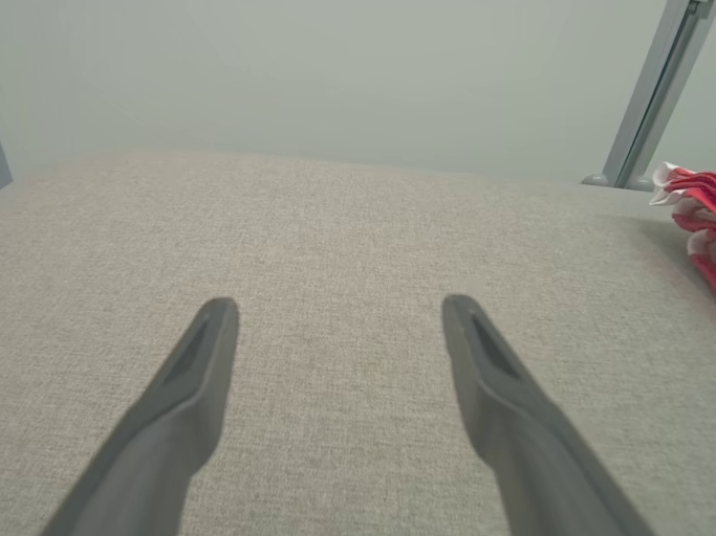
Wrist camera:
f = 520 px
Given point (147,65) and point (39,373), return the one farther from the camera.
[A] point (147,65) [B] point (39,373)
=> [A] point (147,65)
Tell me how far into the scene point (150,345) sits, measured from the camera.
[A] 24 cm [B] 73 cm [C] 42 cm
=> [A] 24 cm
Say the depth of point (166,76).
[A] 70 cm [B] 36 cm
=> [A] 70 cm
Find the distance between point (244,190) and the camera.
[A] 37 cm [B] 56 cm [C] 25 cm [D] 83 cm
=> [A] 37 cm
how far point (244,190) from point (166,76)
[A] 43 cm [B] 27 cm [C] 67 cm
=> [A] 43 cm
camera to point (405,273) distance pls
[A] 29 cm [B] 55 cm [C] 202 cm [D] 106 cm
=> [A] 29 cm
